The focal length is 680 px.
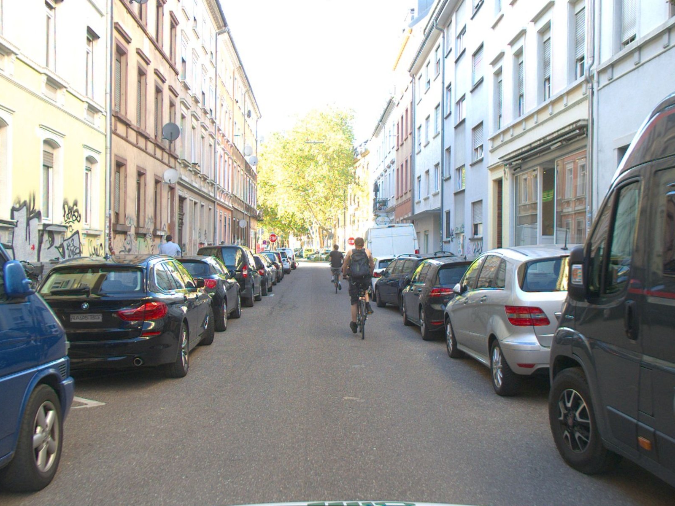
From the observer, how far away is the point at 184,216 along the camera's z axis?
104 ft

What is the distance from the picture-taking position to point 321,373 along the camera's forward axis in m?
8.49

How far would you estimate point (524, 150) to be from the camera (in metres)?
18.6

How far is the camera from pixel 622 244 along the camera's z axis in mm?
4325

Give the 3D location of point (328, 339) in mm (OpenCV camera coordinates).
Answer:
(-170, 1447, 12019)

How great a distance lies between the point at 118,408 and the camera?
679 cm

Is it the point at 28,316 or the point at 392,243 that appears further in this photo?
the point at 392,243

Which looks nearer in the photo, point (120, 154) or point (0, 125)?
point (0, 125)

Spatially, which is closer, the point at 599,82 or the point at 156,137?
the point at 599,82

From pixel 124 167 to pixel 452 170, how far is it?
14215mm

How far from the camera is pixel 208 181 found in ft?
124

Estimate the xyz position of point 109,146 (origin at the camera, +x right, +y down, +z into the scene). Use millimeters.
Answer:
(-6485, -2899, 19224)

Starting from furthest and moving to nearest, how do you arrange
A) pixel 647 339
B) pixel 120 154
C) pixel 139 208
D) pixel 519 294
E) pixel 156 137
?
1. pixel 156 137
2. pixel 139 208
3. pixel 120 154
4. pixel 519 294
5. pixel 647 339

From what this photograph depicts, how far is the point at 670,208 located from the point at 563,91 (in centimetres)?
1350

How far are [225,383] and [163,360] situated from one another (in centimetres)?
76

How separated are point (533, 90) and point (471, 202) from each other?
761 centimetres

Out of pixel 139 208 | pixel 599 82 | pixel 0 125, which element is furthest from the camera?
pixel 139 208

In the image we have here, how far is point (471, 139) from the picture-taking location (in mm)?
25925

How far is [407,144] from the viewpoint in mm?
43429

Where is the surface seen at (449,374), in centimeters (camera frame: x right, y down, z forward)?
(144, 150, 884)

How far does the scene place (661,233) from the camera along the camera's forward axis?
378cm

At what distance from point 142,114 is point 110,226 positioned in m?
6.00

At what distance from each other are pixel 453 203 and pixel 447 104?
4736mm
